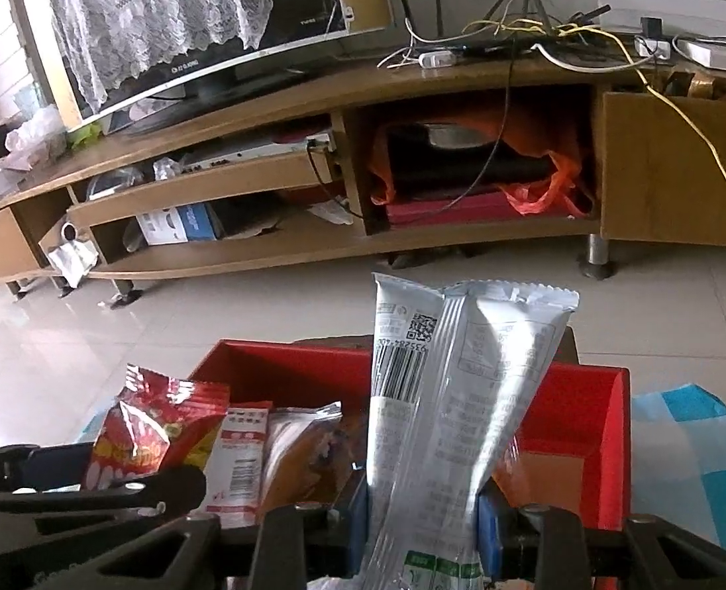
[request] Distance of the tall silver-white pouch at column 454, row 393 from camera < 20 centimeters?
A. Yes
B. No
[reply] A
